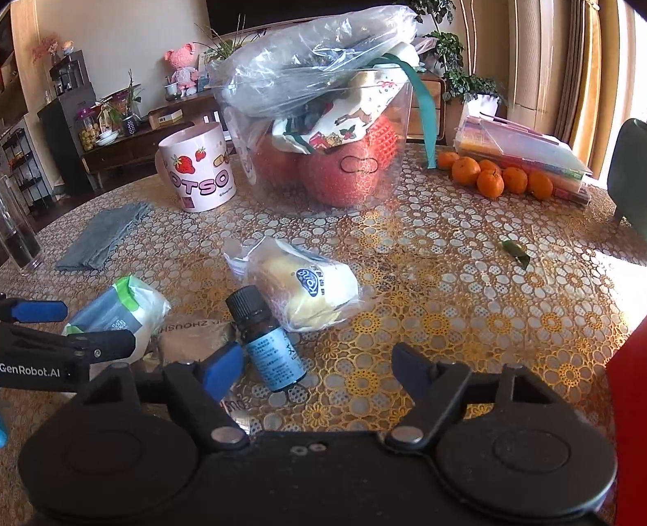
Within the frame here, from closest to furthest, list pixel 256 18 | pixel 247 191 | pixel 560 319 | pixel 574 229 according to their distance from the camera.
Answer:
pixel 560 319, pixel 574 229, pixel 247 191, pixel 256 18

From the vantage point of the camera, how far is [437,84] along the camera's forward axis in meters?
1.218

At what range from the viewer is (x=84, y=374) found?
0.384 ft

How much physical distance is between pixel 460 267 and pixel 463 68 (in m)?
1.550

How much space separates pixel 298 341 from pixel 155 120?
1950 mm

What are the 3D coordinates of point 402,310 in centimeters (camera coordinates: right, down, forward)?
(5.6, 3.4, 21.0)

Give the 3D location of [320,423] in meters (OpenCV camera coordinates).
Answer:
(-0.001, 0.089, 0.155)

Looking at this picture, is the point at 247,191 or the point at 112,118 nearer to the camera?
the point at 247,191

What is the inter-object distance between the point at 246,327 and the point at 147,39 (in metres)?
2.341

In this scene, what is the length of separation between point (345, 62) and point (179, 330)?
0.266 meters

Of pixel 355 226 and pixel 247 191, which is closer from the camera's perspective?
pixel 355 226

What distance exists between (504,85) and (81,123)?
286.9 centimetres

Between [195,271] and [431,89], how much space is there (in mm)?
1442

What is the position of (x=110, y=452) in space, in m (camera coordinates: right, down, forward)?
(-0.042, 0.037, 0.040)

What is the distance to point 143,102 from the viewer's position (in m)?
1.743

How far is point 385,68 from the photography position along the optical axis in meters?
0.239

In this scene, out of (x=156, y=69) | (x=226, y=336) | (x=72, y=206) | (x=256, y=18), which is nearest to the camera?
(x=226, y=336)

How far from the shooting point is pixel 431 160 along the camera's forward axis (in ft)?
0.747

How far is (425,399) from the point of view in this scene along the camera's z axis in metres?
0.069

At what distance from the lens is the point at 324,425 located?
6.04 inches

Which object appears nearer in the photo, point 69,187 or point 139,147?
point 139,147

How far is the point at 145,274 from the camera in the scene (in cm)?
27.3

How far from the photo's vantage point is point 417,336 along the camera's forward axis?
0.631 ft
